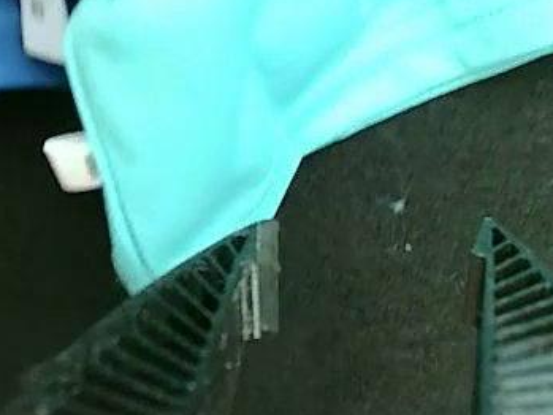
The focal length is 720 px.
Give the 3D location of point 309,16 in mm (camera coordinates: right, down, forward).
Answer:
(7, -41, 153)

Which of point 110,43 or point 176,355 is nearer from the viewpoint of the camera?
point 176,355

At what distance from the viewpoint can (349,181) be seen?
0.627ft

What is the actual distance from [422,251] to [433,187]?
19 millimetres

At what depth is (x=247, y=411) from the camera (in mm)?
223

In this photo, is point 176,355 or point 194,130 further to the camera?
point 194,130

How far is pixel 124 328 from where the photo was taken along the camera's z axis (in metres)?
0.101

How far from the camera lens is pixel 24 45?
15.8 cm

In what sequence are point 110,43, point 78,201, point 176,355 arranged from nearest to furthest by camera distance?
point 176,355 → point 110,43 → point 78,201

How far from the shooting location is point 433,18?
16.2 cm

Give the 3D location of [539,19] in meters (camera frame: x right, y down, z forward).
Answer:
(0.060, -0.043, 0.157)

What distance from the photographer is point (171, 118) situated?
0.149 metres

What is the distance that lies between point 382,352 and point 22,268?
0.103 metres

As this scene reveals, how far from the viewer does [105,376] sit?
0.307 ft

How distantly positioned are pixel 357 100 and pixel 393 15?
2.2 cm

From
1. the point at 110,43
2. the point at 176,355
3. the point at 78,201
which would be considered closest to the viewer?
the point at 176,355

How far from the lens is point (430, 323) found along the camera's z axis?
20.7cm

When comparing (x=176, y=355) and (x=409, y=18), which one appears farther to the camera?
(x=409, y=18)

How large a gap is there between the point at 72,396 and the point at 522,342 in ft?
0.190

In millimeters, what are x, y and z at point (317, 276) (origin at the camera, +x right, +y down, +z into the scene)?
(12, 19, 203)

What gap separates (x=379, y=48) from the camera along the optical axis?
16.4 cm

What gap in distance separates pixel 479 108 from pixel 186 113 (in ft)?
0.253

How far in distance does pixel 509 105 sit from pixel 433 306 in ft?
0.202
